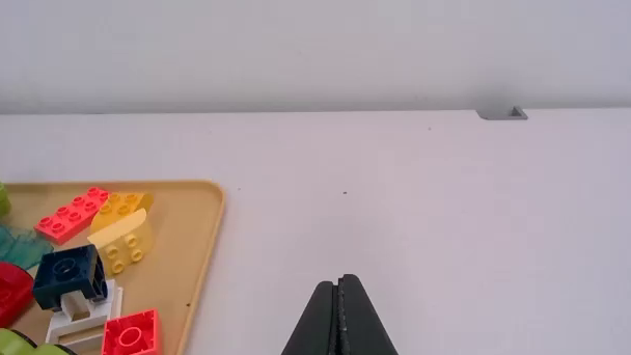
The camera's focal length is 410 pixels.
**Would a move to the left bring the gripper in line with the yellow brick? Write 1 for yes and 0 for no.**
1

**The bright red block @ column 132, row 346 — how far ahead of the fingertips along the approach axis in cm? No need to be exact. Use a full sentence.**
The forward offset of the bright red block @ column 132, row 346 from the gripper's fingertips along the tool axis is 10 centimetres.

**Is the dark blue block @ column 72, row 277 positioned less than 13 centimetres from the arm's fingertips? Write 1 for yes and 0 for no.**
0

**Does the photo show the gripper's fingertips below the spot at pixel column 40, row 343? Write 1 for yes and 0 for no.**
0.

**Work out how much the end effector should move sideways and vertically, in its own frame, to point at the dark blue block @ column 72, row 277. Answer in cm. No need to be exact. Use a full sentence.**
The alignment correction needed for the dark blue block @ column 72, row 277 in gripper coordinates is 17 centimetres left and 11 centimetres down.

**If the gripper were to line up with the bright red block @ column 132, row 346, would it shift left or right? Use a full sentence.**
In this image, the bright red block @ column 132, row 346 sits on the gripper's left.

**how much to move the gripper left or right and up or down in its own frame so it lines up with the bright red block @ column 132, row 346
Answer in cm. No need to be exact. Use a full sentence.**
In the tool frame, pointing the fingers straight at the bright red block @ column 132, row 346 calls for a shift of 13 centimetres left and 15 centimetres down.

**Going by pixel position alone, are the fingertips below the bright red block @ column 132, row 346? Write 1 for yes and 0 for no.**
0.

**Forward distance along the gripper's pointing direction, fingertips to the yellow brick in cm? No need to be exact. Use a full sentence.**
Only counting the approach direction, the yellow brick is forward of the fingertip plane by 24 centimetres.

